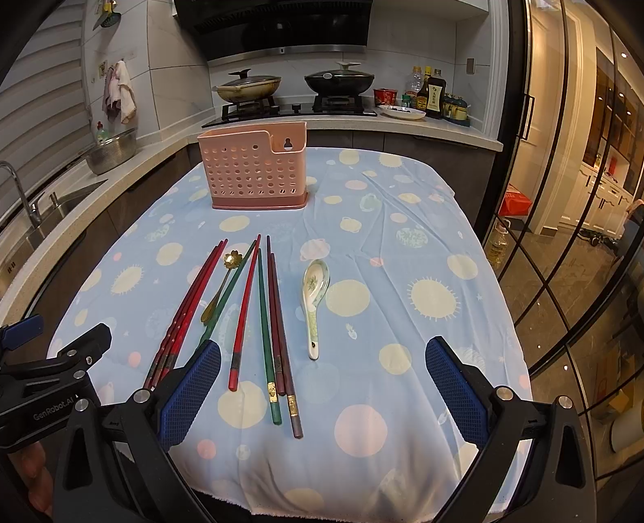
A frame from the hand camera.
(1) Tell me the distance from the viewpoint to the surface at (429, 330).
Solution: Around 25.0 cm
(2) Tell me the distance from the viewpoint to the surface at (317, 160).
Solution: Around 61.3 cm
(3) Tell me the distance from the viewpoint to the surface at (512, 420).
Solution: Around 4.8 cm
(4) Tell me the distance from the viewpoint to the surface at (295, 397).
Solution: Around 19.9 cm
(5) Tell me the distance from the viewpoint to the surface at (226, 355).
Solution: Around 23.0 cm
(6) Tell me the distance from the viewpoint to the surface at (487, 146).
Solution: Around 79.3 cm
